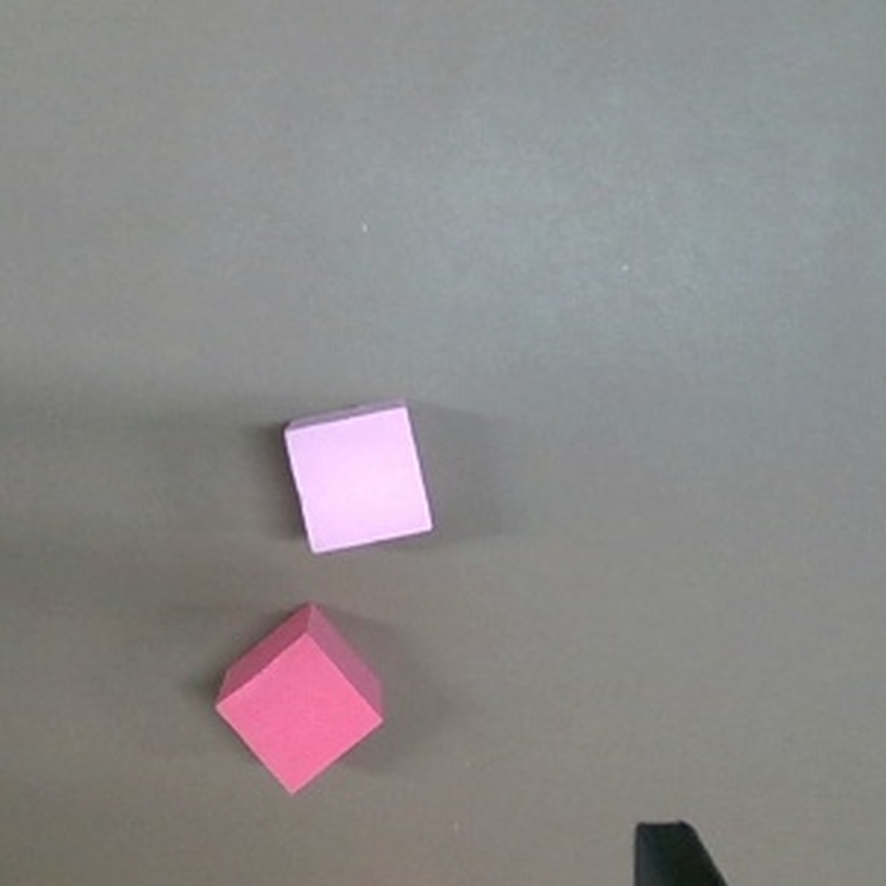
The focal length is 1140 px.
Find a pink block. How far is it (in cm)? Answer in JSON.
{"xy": [356, 459], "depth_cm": 54.0}
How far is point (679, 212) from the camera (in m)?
0.582
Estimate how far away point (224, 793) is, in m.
0.619
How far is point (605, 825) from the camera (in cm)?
62.0
